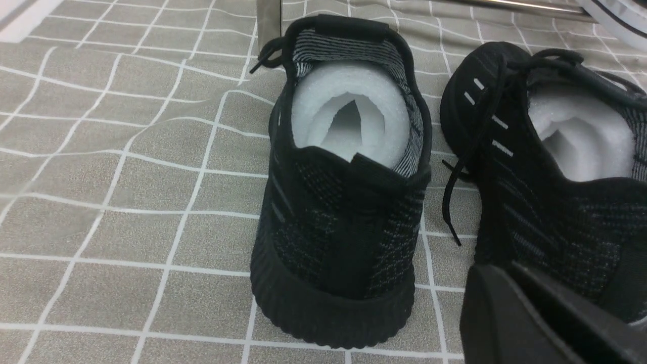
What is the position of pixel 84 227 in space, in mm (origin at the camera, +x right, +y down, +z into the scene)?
(-135, 22, 258)

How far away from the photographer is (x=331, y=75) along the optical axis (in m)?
0.254

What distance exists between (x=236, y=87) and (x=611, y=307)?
291mm

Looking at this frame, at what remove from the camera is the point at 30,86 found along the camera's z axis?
0.352 m

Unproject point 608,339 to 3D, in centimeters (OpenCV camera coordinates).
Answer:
(5.1, 2.7, 8.2)

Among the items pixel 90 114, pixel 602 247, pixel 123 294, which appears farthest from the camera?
pixel 90 114

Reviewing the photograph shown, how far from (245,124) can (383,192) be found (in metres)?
0.193

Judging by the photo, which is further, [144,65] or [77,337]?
[144,65]

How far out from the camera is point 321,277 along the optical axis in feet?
0.657

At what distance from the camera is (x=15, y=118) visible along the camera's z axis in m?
0.322

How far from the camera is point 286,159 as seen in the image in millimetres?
191

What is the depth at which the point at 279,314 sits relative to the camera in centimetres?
21.6

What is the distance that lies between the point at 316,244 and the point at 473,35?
377 millimetres

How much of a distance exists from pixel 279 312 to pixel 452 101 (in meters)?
0.217

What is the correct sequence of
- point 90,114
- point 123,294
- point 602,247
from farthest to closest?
1. point 90,114
2. point 123,294
3. point 602,247

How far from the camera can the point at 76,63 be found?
381 mm

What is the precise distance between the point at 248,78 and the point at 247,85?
0.052ft

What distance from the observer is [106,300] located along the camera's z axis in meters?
0.228

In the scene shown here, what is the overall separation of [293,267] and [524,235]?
0.372ft

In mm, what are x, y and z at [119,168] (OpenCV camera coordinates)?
(-131, -12, 291)

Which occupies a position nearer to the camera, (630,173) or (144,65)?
(630,173)

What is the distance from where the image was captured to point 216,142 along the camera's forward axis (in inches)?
12.59
